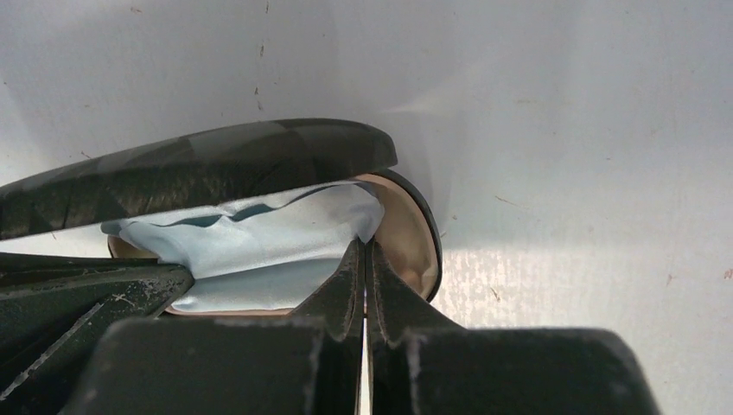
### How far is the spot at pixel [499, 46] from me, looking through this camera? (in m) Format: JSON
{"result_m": 0.118}

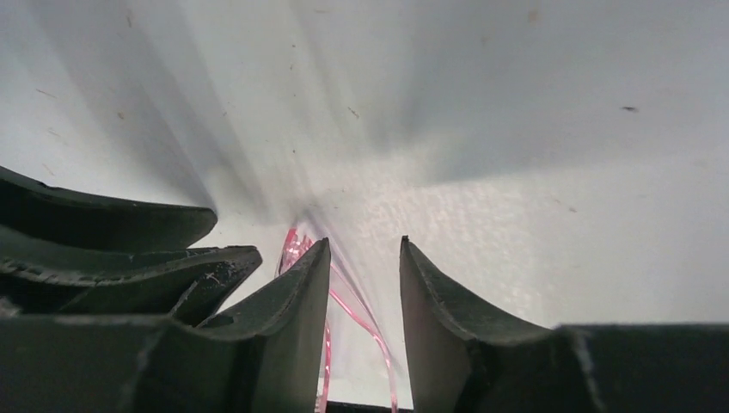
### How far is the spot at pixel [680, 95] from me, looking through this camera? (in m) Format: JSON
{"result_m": 0.120}

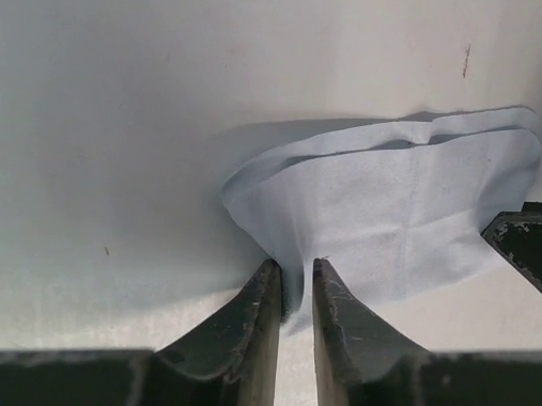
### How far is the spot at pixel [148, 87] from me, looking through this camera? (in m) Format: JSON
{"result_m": 0.114}

